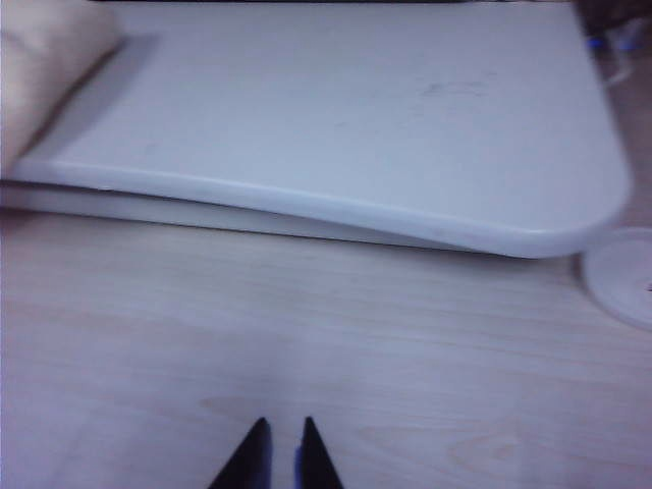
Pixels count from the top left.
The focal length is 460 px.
[request] how much further does the gripper need to advance to be level with the fluffy cloth @ (55, 40)
Give it in centimetres. Just the number.
[reply] 27.1
[request] how much left or right till im lined up with the fluffy cloth @ (55, 40)
Give it in centimetres. Just the number. Positive means right.
[reply] -18.3
[request] Tell me whether the fluffy cloth @ (55, 40) is above or below the gripper axis in the wrist view, and how far. Give it in centimetres. Just the number. Count up as positive.
[reply] 3.5
